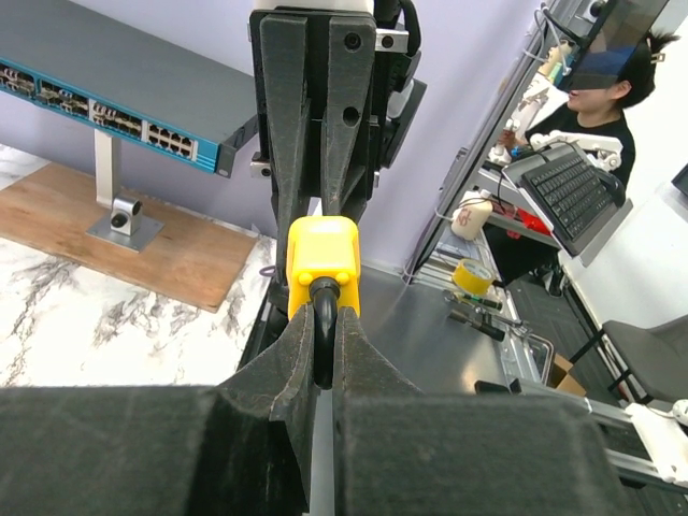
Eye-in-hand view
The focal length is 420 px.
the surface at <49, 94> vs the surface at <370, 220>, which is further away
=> the surface at <370, 220>
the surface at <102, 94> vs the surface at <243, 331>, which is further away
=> the surface at <243, 331>
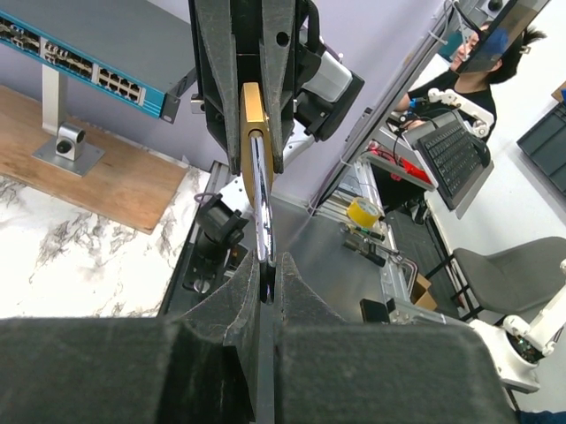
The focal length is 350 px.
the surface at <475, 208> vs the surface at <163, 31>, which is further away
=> the surface at <475, 208>
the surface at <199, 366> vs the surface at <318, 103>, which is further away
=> the surface at <318, 103>
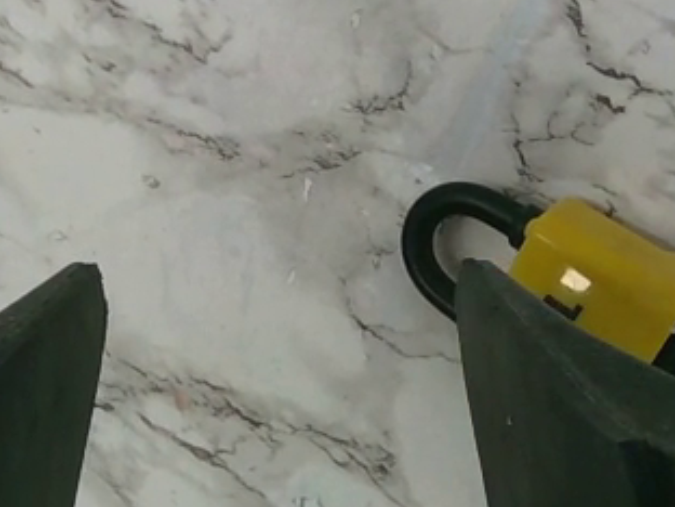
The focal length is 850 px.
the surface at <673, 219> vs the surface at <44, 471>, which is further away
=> the surface at <673, 219>
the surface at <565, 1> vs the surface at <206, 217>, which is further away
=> the surface at <206, 217>
